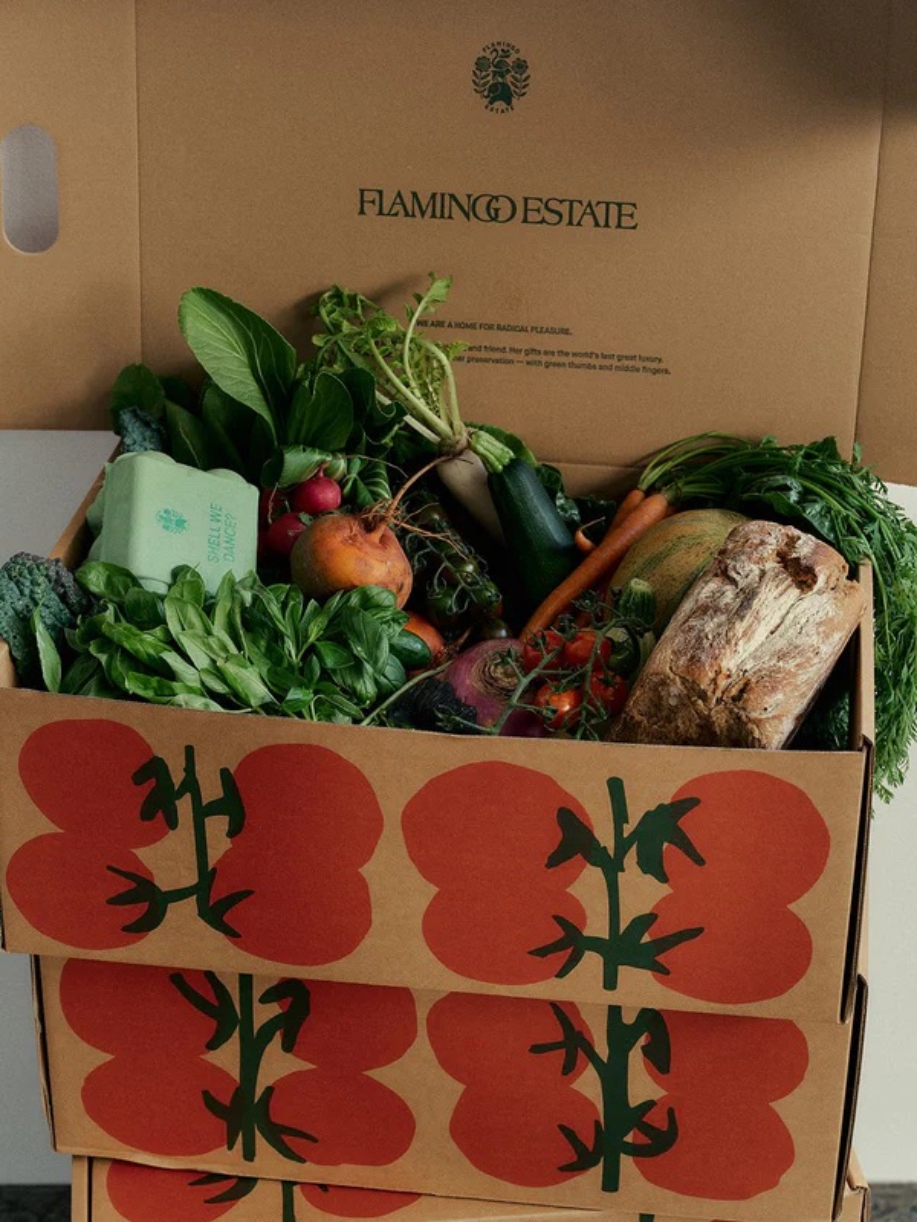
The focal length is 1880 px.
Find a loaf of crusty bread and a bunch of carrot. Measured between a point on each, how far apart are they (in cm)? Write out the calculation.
Loaf of crusty bread: pixel (746, 645), depth ≈ 116.0 cm
Bunch of carrot: pixel (602, 555), depth ≈ 137.1 cm
Offset across the image ≈ 9.5 cm
Depth offset = 137.1 - 116.0 = 21.1 cm
Total distance = √(offset across the image² + depth offset²) = √(9.5² + 21.1²) = 23.1 cm
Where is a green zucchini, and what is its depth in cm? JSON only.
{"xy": [532, 532], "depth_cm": 137.9}
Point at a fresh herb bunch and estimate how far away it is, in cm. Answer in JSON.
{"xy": [236, 646], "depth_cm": 118.1}
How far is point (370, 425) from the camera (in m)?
1.38
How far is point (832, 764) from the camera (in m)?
1.06
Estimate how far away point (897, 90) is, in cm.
135.0
